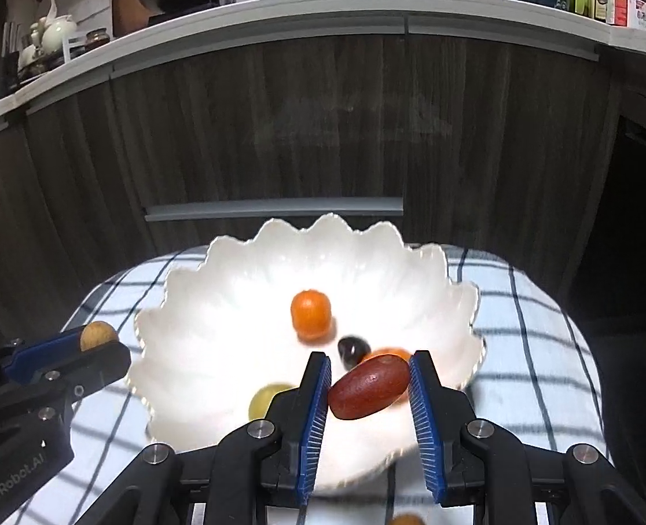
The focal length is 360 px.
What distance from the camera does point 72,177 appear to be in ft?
2.388

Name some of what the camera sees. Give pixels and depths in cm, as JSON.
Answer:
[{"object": "oblong red fruit", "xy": [369, 385], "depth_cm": 11.0}]

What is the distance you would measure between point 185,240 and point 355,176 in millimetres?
421

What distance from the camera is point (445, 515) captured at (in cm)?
18.2

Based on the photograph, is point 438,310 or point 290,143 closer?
point 438,310

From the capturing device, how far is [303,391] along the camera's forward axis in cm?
9.7

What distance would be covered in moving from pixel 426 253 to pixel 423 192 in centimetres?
35.6

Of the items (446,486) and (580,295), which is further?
(580,295)

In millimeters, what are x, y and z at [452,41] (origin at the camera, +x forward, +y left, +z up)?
(471, -198, 362)

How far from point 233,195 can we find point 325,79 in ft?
0.979

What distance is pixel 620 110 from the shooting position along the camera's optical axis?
0.426 m

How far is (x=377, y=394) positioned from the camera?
10.9 centimetres

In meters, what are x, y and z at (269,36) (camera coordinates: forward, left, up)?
(0.513, 0.102, 0.379)

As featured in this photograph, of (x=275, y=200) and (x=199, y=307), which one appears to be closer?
(x=199, y=307)

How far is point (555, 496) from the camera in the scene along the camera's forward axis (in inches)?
2.16

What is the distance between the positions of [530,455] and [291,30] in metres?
0.623

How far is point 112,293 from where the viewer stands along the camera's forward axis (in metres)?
0.415

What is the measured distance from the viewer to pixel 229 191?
0.701 metres
